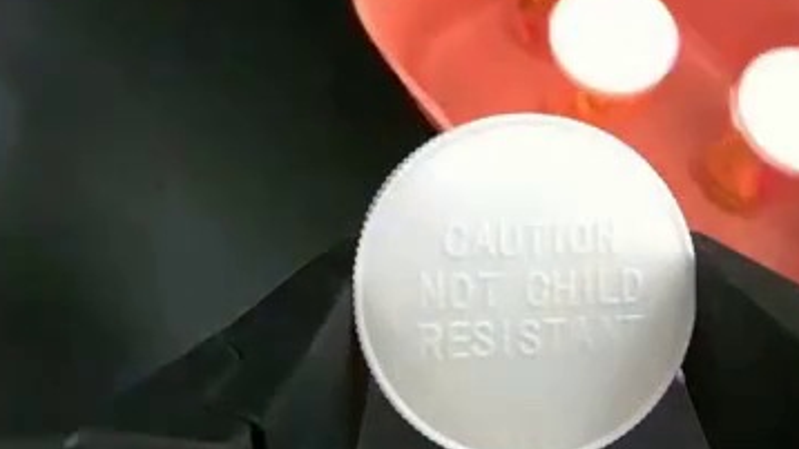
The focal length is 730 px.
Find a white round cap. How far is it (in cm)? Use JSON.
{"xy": [523, 273], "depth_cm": 9.4}
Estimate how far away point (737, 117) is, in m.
0.252
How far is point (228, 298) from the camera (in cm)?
29.3
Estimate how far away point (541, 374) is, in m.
0.092
